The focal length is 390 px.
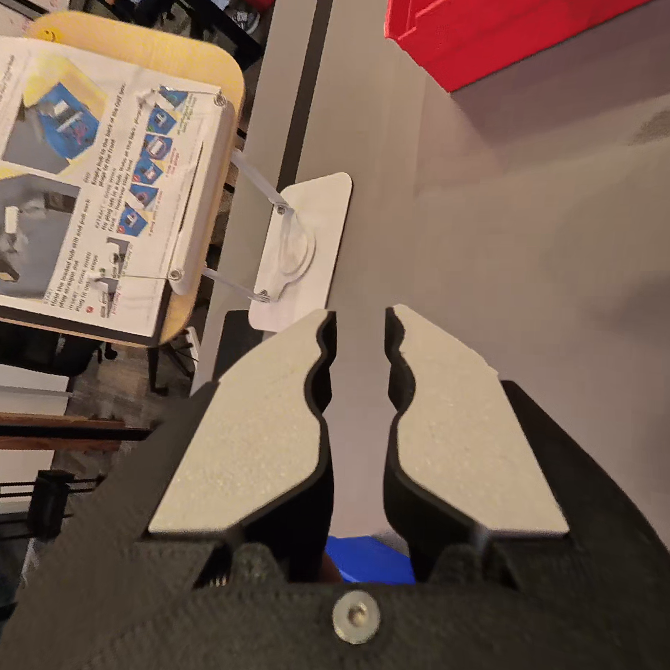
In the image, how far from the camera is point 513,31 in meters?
0.35

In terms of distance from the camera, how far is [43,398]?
3.50 m

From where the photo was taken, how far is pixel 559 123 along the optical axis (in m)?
0.34

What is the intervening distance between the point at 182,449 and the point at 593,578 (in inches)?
2.84

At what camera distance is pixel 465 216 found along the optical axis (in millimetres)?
388

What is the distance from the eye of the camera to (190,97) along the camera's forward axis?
0.44m

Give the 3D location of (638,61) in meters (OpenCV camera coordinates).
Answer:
(0.246, -0.220, 0.305)

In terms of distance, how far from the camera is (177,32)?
3884 millimetres

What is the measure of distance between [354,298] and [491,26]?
287 mm

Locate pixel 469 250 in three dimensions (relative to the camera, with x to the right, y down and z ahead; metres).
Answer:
(0.134, -0.082, 0.377)

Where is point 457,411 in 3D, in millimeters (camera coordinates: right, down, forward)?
(27, 17, 83)

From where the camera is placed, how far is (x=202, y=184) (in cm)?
41.0

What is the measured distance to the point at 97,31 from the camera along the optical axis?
1.476ft

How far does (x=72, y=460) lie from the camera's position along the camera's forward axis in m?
3.24
